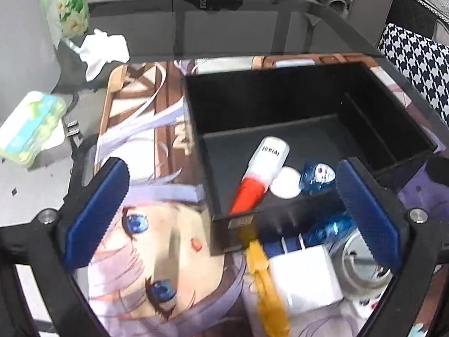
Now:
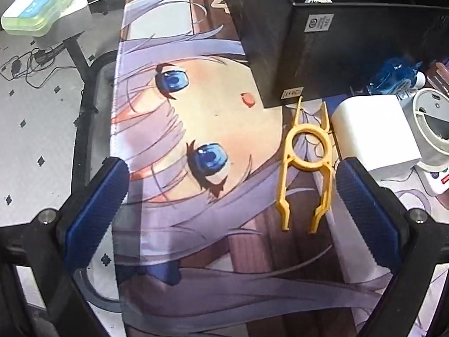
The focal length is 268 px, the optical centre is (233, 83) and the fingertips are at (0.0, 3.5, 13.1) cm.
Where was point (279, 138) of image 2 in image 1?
[219, 278]
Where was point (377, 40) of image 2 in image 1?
[317, 197]
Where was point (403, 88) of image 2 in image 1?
[337, 235]
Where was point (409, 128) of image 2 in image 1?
[335, 274]
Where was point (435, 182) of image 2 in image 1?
[363, 308]
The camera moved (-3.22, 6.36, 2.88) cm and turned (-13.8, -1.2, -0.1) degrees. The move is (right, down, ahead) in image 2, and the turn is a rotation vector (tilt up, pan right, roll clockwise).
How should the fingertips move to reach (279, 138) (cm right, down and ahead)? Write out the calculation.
In image 1: (219, 278)
Lens distortion: too large to triangulate
Depth ≈ 14.7 cm
Right of the camera = (x - centre x) · depth / focal length = (279 - 233) · 14.7 / 268 = 2.5 cm
Down from the camera = (y - centre y) · depth / focal length = (138 - 83) · 14.7 / 268 = 3.0 cm
Offset = (right, down, depth) - fingertips = (2.5, 3.0, 14.7) - (0.0, 3.5, 13.1) = (2.5, -0.5, 1.6) cm
Is that point where the fingertips would close? no
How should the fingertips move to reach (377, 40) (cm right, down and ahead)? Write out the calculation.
In image 1: (317, 197)
Lens distortion: too large to triangulate
Depth ≈ 13.2 cm
Right of the camera ≈ 8.0 cm
Down from the camera ≈ -2.4 cm
Offset = (right, down, depth) - fingertips = (8.0, -2.4, 13.2) - (0.0, 3.5, 13.1) = (8.0, -5.9, 0.1) cm
Is that point where the fingertips would close? no
